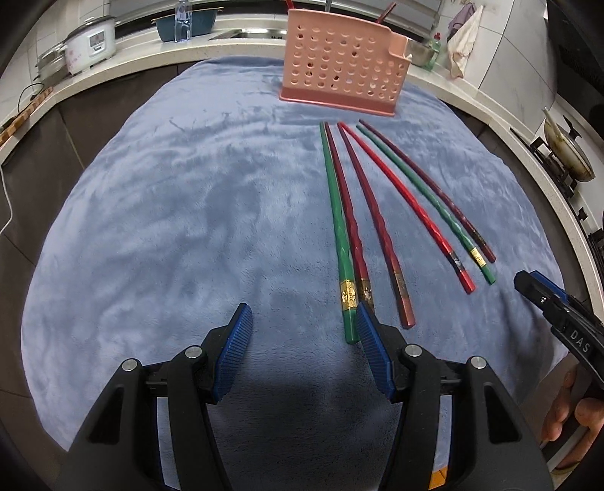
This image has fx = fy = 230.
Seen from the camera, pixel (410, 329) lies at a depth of 5.3 in.
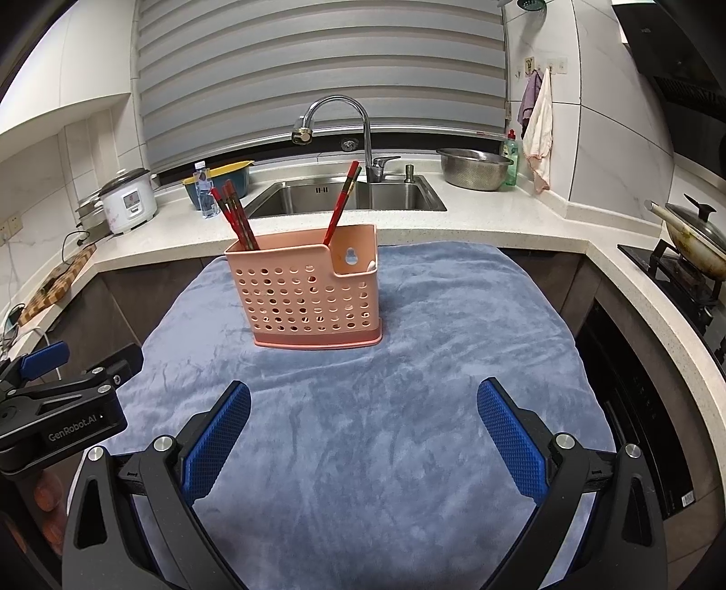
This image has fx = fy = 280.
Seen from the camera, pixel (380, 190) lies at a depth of 37.1 in.
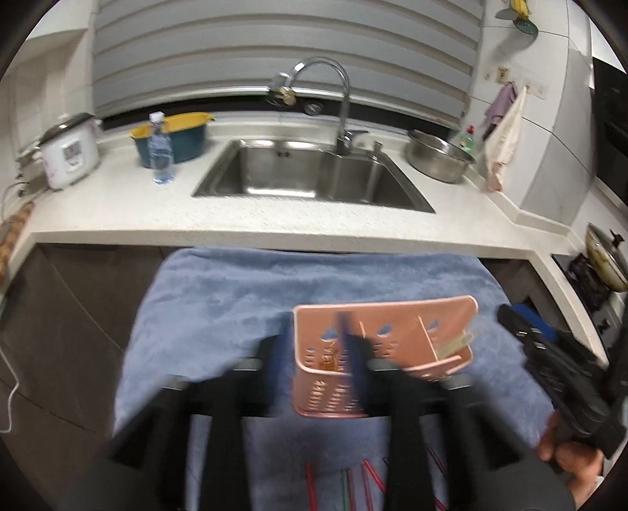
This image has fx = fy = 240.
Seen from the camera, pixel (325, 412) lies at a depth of 9.4 in.
